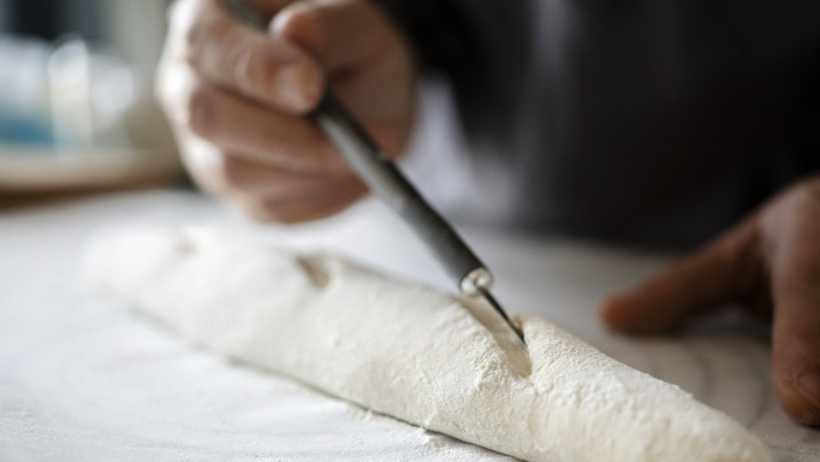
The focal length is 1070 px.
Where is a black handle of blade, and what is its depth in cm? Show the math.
Location: (393, 188)
Opposite edges: (321, 101), (468, 272)
Span in pixels = sqrt((468 - 321)**2 + (272 - 101)**2) = 225 px
True span ~ 7.5 cm
Depth = focal length * true span / span in pixels = 1070 * 7.5 / 225 = 35.7 cm
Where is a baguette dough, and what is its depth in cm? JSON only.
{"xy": [441, 363], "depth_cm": 31.6}
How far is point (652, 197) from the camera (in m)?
0.530
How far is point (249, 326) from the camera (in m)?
0.361
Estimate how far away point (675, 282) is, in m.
0.393
